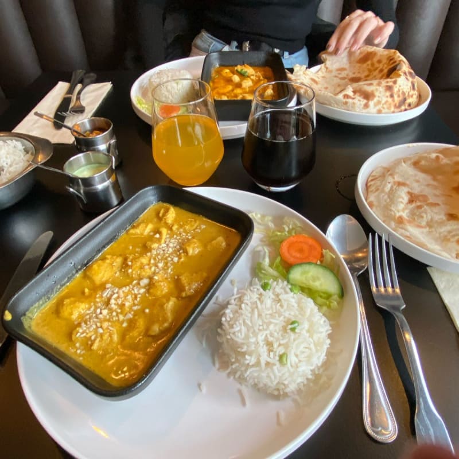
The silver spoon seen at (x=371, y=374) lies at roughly 0.386 metres from the camera.
